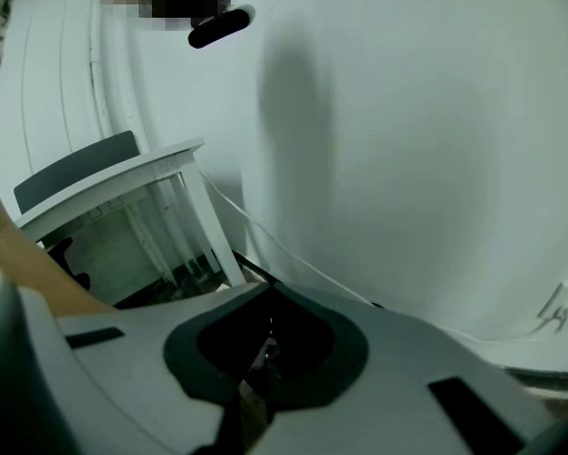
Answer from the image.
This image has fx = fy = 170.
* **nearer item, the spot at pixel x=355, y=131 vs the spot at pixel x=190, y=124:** the spot at pixel x=355, y=131
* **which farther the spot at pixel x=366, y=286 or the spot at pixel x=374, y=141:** the spot at pixel x=366, y=286
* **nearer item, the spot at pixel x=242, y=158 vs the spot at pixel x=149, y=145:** the spot at pixel x=242, y=158
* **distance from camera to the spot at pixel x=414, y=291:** 33 cm
